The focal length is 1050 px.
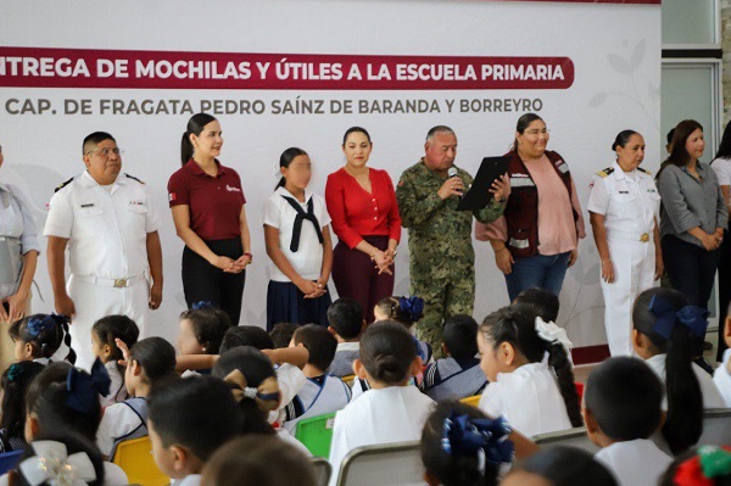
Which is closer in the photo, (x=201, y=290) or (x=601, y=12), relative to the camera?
(x=201, y=290)

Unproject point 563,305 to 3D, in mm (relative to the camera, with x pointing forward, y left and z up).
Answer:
(6774, -1278, -401)

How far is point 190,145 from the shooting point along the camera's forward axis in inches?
220

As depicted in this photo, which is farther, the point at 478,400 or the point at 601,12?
the point at 601,12

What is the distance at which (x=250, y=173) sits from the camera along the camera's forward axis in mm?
5846

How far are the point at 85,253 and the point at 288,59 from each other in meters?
1.67

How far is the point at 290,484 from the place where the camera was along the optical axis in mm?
1598

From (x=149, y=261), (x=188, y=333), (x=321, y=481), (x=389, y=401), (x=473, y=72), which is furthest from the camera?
(x=473, y=72)

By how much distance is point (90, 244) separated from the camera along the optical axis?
5.03 m

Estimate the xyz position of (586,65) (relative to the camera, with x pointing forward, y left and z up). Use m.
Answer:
(6.78, -1.43, 1.15)

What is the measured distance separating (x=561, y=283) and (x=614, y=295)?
39 cm

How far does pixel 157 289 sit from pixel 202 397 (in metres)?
2.97

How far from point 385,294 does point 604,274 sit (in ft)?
4.73

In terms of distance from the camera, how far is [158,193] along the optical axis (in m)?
5.63

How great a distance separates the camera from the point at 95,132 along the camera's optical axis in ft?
17.4

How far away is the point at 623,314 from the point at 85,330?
3212 mm

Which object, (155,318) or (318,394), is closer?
(318,394)

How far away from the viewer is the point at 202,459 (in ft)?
7.47

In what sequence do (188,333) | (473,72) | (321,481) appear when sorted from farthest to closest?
(473,72), (188,333), (321,481)

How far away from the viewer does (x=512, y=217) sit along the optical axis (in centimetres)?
610

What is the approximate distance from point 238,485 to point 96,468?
0.54m

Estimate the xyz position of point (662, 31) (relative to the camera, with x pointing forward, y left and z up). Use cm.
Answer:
(766, -216, 155)

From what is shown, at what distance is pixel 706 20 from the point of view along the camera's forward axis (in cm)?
779
